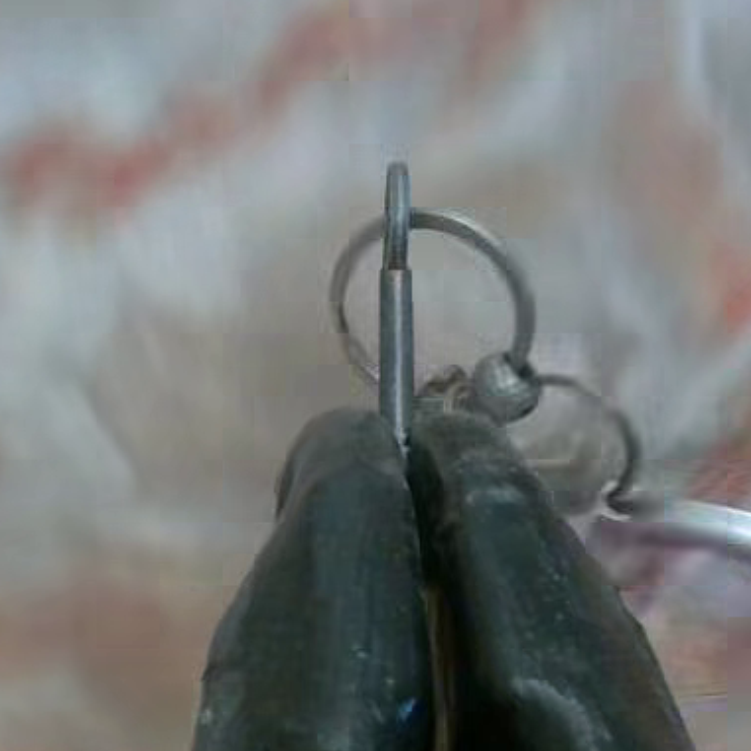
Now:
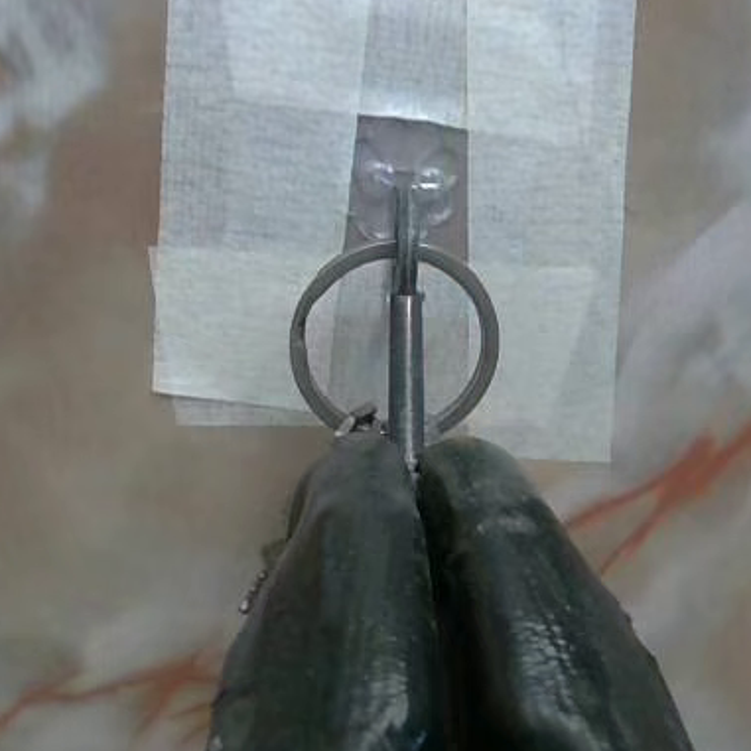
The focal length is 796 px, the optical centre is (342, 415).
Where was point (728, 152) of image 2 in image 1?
out of view
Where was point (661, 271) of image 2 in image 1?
out of view
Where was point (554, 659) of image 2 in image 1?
on the gripper
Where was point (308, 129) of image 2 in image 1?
out of view
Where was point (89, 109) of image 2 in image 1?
out of view
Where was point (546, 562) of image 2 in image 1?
on the gripper
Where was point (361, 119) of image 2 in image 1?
out of view
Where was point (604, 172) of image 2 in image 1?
out of view
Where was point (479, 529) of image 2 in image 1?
on the gripper
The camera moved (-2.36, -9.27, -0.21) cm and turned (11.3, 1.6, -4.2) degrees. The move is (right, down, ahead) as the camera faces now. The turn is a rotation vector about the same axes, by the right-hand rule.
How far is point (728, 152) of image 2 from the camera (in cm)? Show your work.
Match in image 1: out of view, so can't triangulate
Estimated depth ≈ 15.9 cm
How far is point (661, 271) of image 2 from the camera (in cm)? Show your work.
Match in image 1: out of view, so can't triangulate
Estimated depth ≈ 16.3 cm
